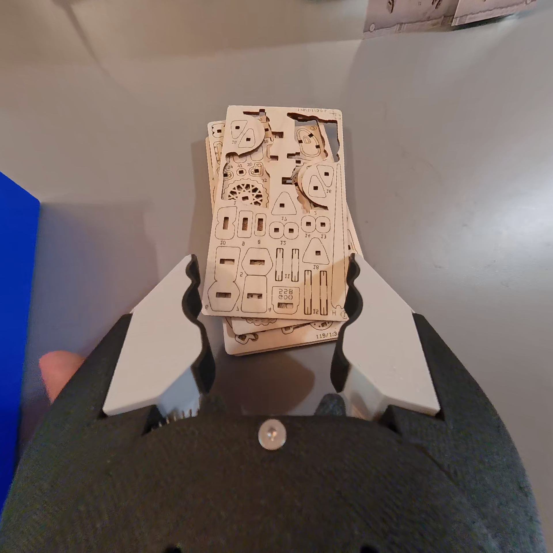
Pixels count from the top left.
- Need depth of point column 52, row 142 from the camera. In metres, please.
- ~0.191 metres
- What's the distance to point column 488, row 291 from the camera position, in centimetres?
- ~15.9 centimetres
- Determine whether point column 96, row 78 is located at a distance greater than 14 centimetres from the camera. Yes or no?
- yes
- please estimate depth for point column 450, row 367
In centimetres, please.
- ~6.9 centimetres
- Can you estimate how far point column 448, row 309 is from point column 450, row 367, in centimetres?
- ~10.7 centimetres
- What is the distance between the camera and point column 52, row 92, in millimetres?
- ~206 millimetres
